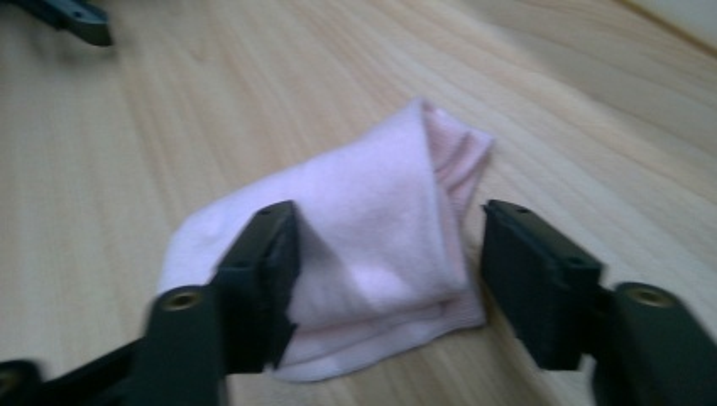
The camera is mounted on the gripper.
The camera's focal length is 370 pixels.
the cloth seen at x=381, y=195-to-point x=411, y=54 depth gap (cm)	5.1
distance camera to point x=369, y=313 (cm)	10.0
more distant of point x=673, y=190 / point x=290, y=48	point x=290, y=48
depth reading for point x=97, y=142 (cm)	17.1
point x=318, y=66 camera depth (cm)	16.1
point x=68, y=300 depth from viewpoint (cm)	13.4
